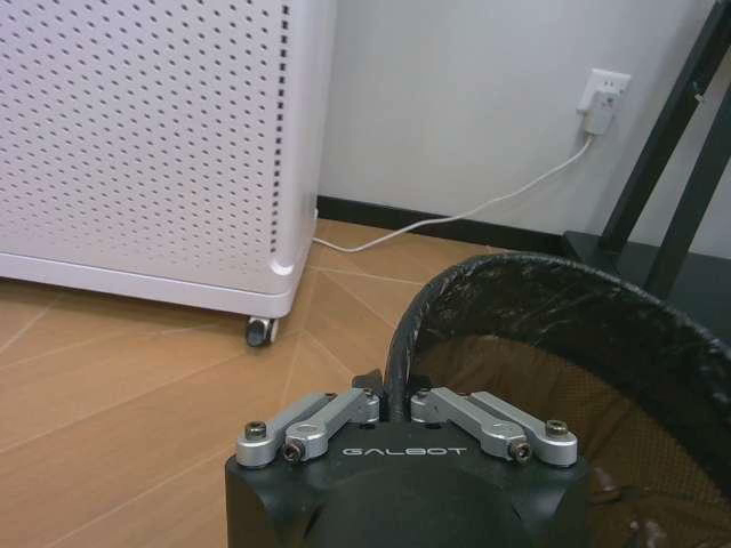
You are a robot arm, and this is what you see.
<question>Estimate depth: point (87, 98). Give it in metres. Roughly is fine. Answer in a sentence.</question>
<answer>Point (87, 98) sits 0.52 m from the camera.</answer>
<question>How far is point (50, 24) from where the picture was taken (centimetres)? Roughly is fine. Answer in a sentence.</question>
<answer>The estimated depth of point (50, 24) from the camera is 48 cm.</answer>
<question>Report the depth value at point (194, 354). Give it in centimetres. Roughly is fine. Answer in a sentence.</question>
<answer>Measured from the camera, point (194, 354) is 67 cm away.</answer>
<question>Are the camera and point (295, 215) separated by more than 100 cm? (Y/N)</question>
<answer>N.</answer>
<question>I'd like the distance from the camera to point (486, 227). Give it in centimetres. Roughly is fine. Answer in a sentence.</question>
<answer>The depth of point (486, 227) is 112 cm.</answer>
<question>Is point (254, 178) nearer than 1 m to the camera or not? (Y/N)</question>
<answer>Y.</answer>
